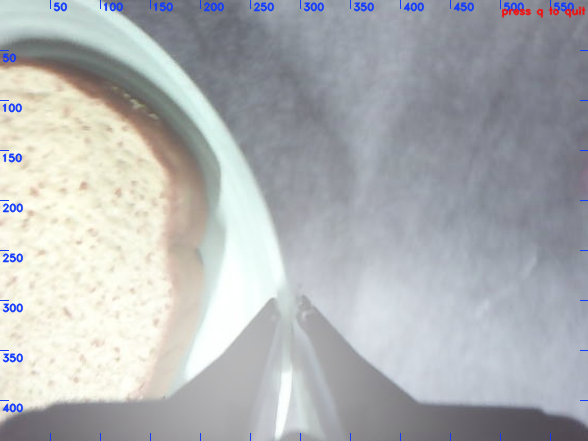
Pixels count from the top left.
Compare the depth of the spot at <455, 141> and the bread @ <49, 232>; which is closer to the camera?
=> The spot at <455, 141>.
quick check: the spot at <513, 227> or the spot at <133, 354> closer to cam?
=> The spot at <513, 227>.
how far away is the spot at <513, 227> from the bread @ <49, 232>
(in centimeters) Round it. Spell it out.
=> Fourteen centimetres.
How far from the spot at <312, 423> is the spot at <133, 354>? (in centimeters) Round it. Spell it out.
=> Eight centimetres.
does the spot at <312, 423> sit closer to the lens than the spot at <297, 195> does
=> Yes.
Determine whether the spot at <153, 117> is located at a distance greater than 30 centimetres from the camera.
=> No.
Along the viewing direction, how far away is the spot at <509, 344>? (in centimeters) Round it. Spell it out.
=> Fourteen centimetres.
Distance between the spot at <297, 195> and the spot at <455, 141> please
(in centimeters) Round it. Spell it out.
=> Five centimetres.
